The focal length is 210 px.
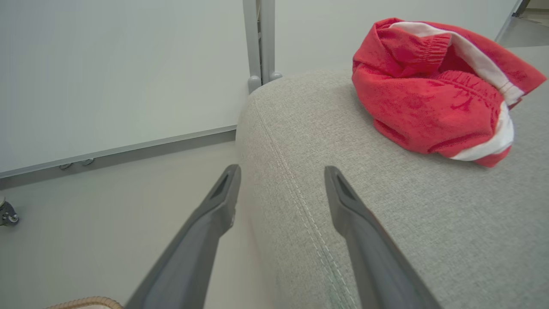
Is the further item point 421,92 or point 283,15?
point 283,15

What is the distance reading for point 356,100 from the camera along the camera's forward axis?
28.2 centimetres

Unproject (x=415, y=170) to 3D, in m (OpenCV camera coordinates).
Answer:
(0.129, 0.001, 0.193)

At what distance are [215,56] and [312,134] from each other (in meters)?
0.484

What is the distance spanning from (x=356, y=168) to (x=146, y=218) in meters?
0.603

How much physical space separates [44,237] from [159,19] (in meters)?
0.660

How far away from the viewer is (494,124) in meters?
0.173

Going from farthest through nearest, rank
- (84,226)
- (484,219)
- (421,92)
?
(84,226), (421,92), (484,219)

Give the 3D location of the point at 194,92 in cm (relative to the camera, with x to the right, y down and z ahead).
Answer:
(-24.2, -23.6, 64.2)

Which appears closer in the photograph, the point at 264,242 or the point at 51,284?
the point at 264,242

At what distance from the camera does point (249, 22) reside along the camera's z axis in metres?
0.560

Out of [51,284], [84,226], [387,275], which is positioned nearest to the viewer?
[387,275]

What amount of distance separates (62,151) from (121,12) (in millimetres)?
475

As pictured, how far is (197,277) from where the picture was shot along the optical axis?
0.066 meters

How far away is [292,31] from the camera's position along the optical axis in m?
0.607

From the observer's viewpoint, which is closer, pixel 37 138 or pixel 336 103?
pixel 336 103

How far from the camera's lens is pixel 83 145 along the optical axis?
25.61 inches

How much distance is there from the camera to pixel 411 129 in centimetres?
19.7

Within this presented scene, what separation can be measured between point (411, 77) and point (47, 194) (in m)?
1.002

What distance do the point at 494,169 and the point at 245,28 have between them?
0.607m

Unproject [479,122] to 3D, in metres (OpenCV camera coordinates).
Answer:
(0.172, -0.040, 0.171)

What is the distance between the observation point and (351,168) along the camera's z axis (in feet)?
0.686

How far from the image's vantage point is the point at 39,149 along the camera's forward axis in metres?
0.617
